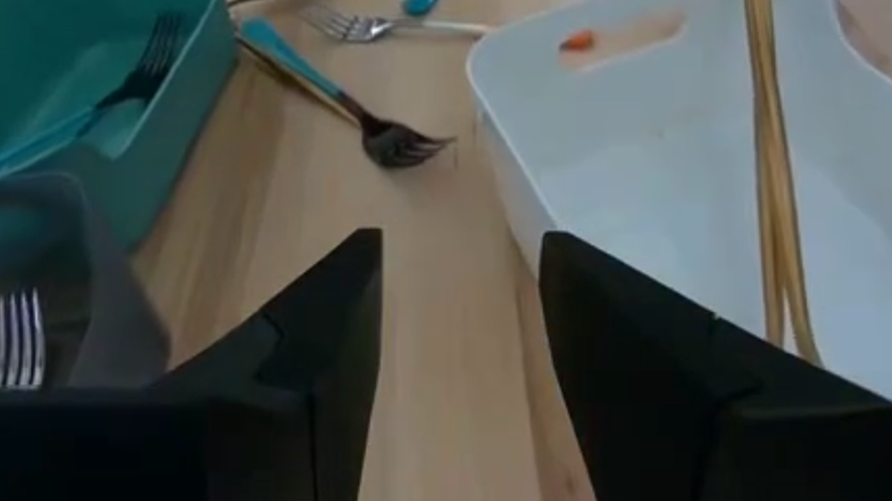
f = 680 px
* **left/right shift for the teal bin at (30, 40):** left: 9 inches
* **the teal bin distance along gripper axis:** 12 inches
